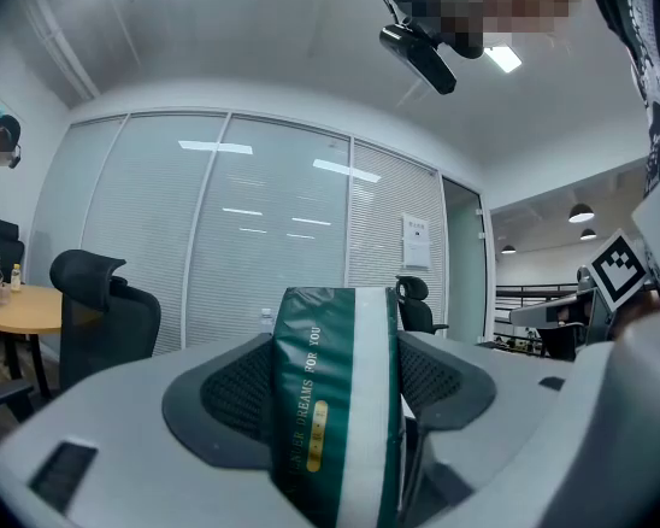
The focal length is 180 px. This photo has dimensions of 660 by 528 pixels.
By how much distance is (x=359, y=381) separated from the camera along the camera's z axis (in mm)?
75

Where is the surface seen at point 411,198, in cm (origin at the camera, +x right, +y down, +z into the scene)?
(78.1, -62.2, 158.0)

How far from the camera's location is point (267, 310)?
2.168 ft

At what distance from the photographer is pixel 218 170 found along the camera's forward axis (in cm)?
111.4

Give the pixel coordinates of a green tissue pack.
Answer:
(335, 412)

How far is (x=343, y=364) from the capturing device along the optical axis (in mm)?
79

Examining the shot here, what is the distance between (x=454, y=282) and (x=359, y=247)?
1.602 m

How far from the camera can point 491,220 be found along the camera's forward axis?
229.9 centimetres

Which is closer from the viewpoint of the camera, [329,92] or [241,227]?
[241,227]

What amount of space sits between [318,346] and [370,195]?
5.037 ft

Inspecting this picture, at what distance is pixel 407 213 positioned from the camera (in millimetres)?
1552

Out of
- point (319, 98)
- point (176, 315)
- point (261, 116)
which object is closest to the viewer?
point (176, 315)

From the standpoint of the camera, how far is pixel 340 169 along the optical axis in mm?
1386

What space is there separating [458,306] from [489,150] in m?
2.447

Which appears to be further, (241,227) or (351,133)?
(351,133)

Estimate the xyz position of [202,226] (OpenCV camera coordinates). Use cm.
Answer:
(-86.6, -24.5, 107.5)

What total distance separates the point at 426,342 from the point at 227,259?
1271mm

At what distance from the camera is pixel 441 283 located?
1619 mm
